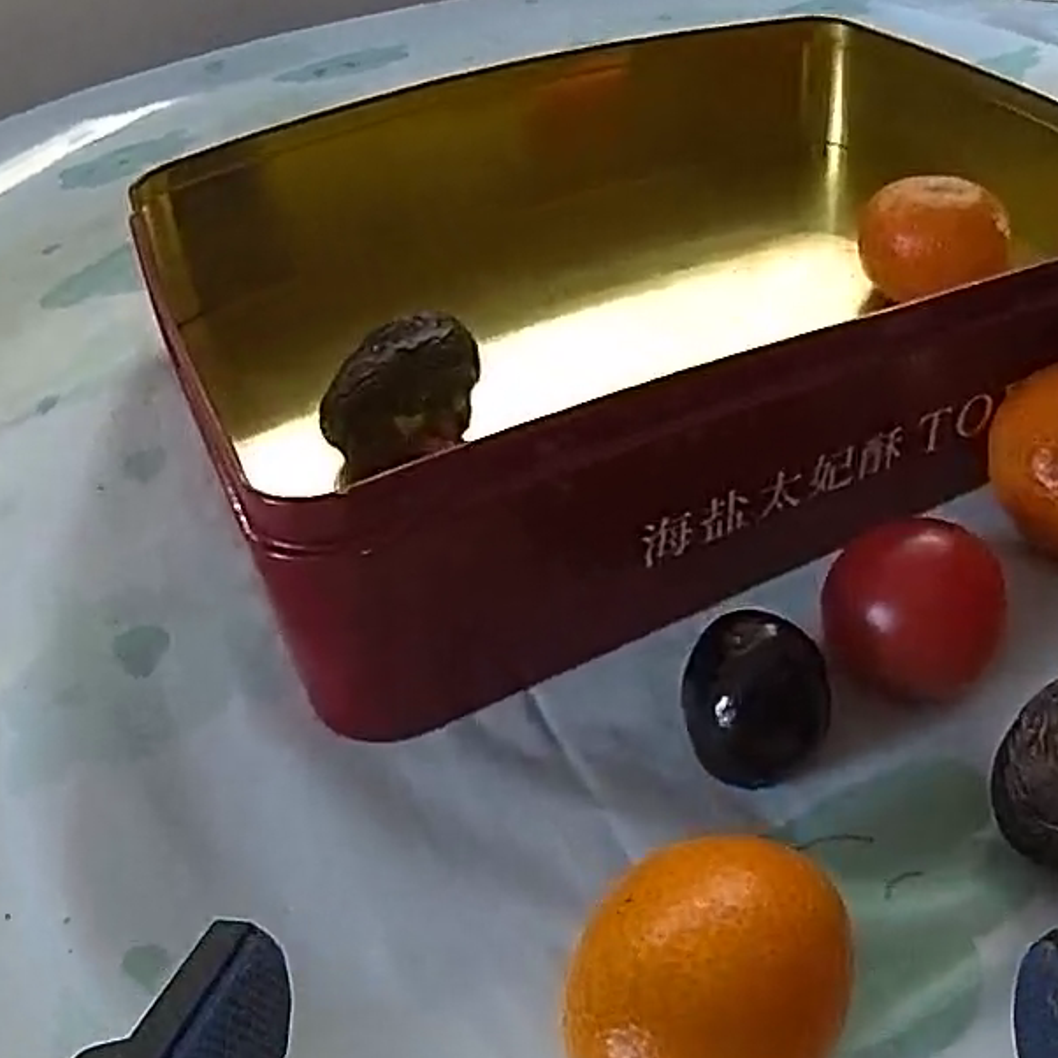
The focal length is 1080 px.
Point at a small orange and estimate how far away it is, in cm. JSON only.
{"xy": [709, 988], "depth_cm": 11.8}
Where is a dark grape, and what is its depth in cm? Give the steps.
Position in the image: (756, 696)
Endpoints: (756, 608), (756, 789)
Size in pixels = 789 - 608 = 181 px
Physical size: about 2.8 cm
Depth = focal length * physical size / size in pixels = 1080 * 2.8 / 181 = 16.7 cm
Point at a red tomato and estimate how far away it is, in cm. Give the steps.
Position in the image: (911, 610)
Endpoints: (834, 561), (998, 651)
Size in pixels = sqrt((998 - 834)^2 + (651 - 561)^2) = 187 px
Physical size: about 3.1 cm
Depth = focal length * physical size / size in pixels = 1080 * 3.1 / 187 = 17.9 cm
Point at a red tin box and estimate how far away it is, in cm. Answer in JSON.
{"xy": [468, 577], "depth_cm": 16.4}
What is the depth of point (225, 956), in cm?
10.1
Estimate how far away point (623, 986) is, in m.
0.12
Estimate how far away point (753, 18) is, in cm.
49.1
